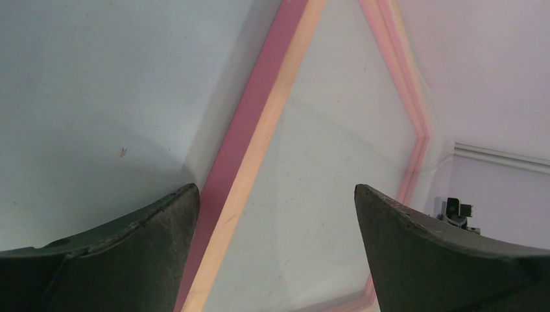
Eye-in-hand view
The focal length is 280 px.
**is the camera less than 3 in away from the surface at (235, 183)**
No.

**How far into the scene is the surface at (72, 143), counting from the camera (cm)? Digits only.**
10.2

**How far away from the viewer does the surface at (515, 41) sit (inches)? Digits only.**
11.8

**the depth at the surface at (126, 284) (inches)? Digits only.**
3.4

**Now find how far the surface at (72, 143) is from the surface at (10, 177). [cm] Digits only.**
2.0

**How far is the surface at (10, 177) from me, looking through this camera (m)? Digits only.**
0.091

